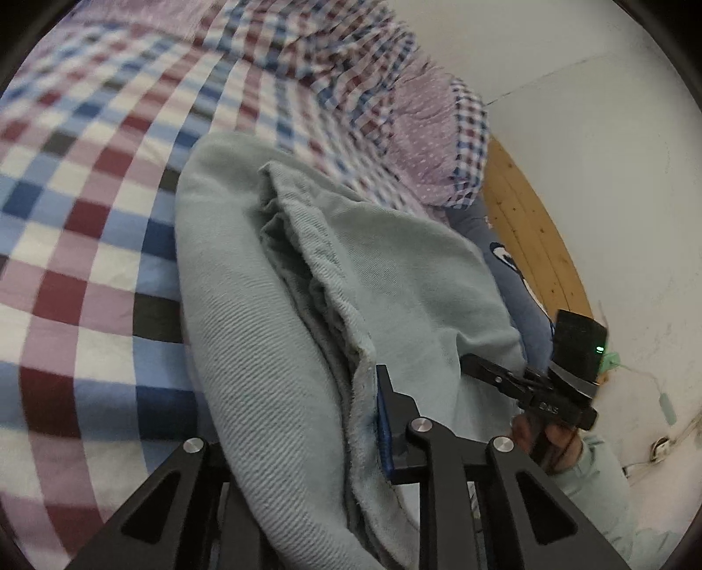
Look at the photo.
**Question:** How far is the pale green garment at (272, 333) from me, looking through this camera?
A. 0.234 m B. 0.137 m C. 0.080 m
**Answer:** C

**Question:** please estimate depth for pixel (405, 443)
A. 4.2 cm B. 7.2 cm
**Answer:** B

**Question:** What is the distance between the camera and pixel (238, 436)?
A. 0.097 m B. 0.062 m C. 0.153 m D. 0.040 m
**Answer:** B

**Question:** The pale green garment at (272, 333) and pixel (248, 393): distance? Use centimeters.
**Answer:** 2.0 cm

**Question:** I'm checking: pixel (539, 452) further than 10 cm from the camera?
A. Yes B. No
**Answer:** A

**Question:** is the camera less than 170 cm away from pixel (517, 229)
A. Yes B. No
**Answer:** A

